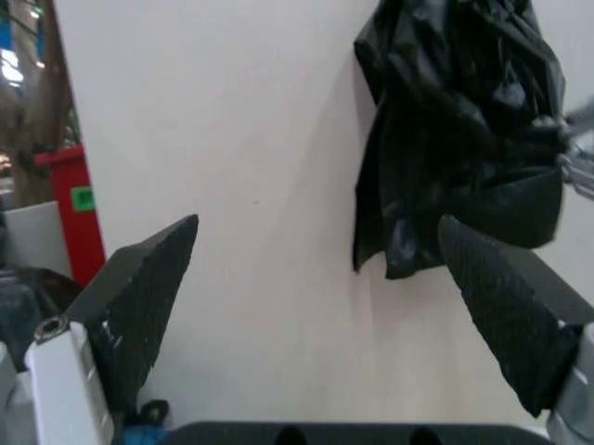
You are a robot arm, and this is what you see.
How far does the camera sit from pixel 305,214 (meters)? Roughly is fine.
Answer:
0.52
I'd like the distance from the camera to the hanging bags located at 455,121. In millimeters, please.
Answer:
401
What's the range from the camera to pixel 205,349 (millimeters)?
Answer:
561
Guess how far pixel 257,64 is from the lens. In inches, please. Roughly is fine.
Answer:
18
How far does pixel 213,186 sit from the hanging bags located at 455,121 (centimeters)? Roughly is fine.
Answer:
37
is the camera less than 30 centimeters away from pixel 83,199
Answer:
no
